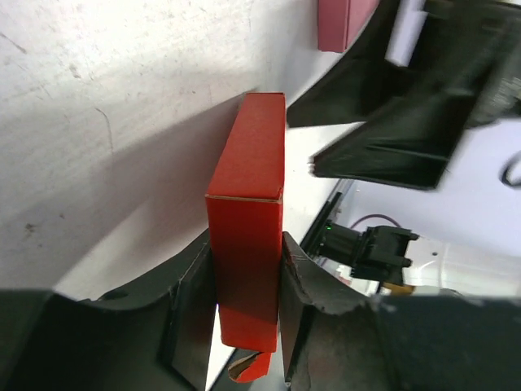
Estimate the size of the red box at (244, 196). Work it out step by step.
Physical size ≈ 13.6 cm
Opposite edges: (239, 347), (248, 94)
Apparent size = √((248 − 239)² + (347 − 94)²) = 253 px
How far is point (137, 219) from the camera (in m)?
0.159
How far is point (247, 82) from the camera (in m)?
0.209
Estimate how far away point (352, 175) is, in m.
0.191
